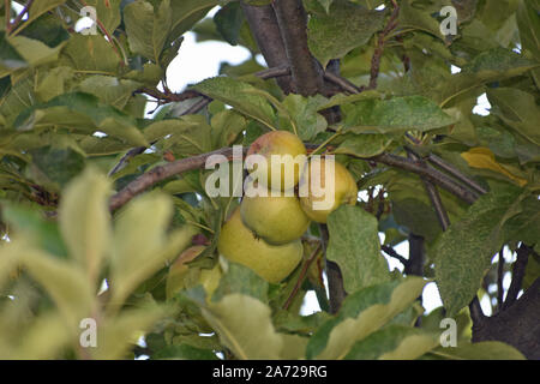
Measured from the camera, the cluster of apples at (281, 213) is 0.784 m away.
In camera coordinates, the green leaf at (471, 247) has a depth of 0.811 m.
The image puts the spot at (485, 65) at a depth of 0.824 m.
